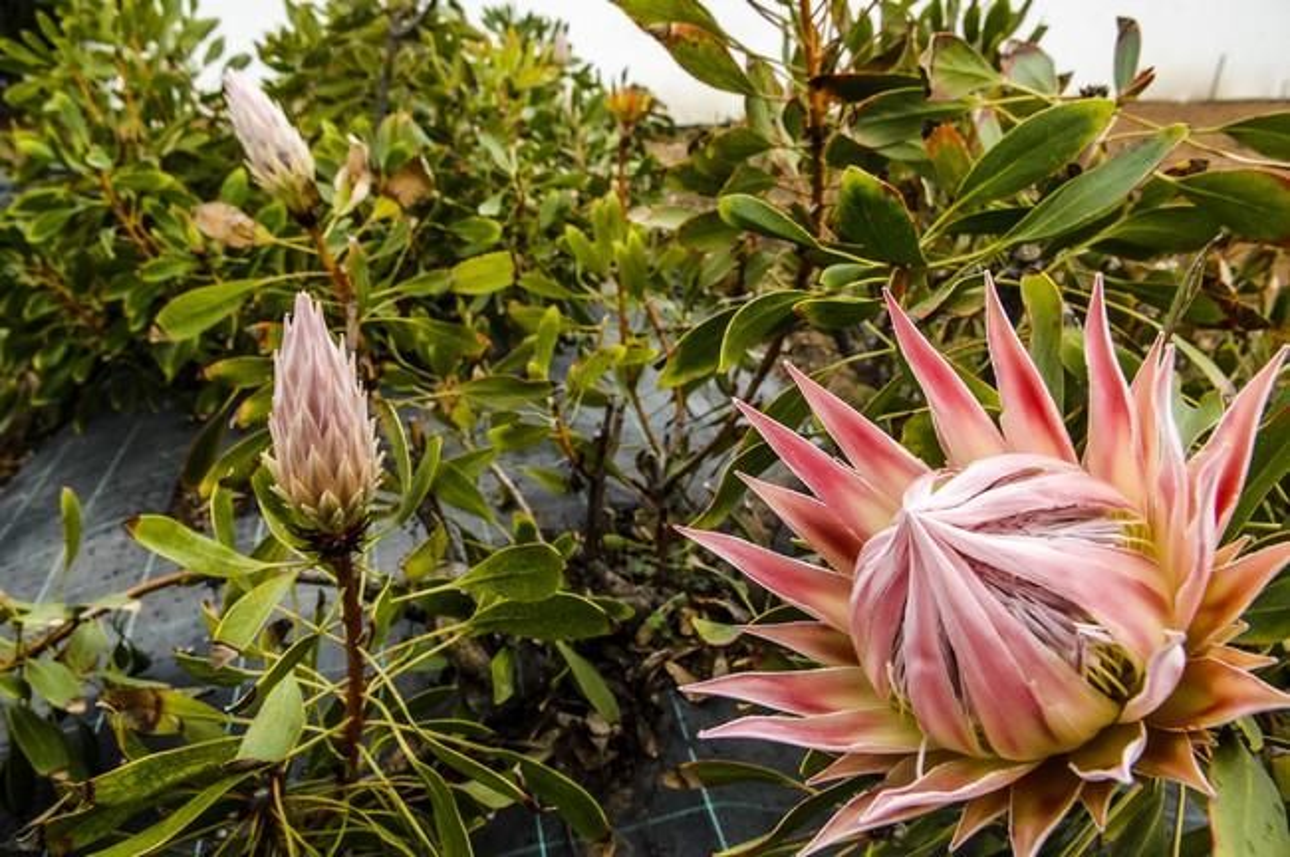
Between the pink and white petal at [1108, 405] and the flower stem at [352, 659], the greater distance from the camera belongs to the flower stem.
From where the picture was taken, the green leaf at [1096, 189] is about 0.477 meters away.
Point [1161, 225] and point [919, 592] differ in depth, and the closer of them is point [919, 592].
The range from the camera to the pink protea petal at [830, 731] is 0.394 meters.
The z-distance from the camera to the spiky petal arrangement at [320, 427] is 0.434 meters.
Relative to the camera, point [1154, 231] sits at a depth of 0.528 meters.
